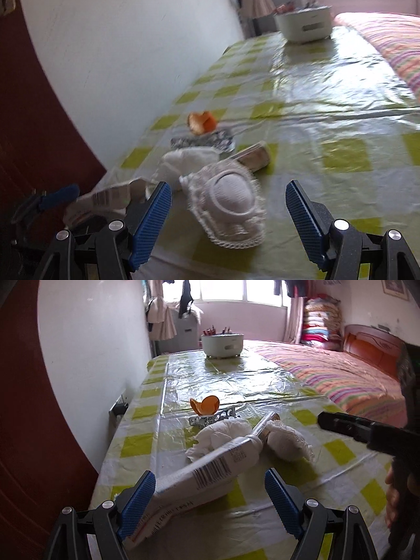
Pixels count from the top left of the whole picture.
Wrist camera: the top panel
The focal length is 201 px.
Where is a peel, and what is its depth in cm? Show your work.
Position in the image: (202, 122)
Opposite edges: (200, 112), (203, 134)
Size in pixels = sqrt((203 - 200)^2 + (134 - 112)^2) = 22 px
Actual size: about 3.6 cm
Depth = focal length * actual size / size in pixels = 201 * 3.6 / 22 = 32.9 cm
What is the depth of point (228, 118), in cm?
34.5
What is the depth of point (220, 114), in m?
0.37
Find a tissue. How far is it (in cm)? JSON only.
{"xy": [184, 163], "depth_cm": 23.4}
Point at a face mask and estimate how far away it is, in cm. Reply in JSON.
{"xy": [229, 199], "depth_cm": 15.5}
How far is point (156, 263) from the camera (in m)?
0.16
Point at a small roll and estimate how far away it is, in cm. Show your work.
Position in the image: (255, 155)
Opposite edges: (246, 148), (257, 171)
Size in pixels = sqrt((257 - 246)^2 + (171 - 148)^2) = 25 px
Actual size: about 2.7 cm
Depth = focal length * actual size / size in pixels = 201 * 2.7 / 25 = 21.7 cm
